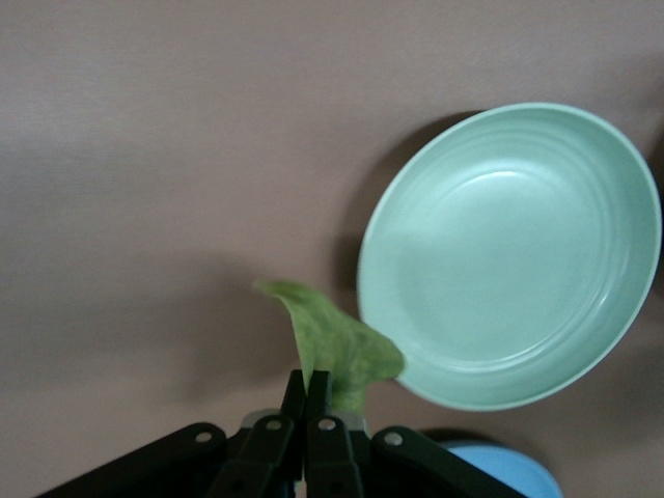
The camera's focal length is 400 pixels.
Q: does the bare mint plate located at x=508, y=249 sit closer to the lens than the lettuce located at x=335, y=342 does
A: nope
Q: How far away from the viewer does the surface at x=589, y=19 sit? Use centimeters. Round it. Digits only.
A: 23
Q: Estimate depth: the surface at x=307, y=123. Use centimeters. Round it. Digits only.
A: 23
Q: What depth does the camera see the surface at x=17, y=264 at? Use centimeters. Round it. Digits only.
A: 23
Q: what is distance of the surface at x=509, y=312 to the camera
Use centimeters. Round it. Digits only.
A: 27
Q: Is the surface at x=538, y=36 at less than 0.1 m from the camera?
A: nope
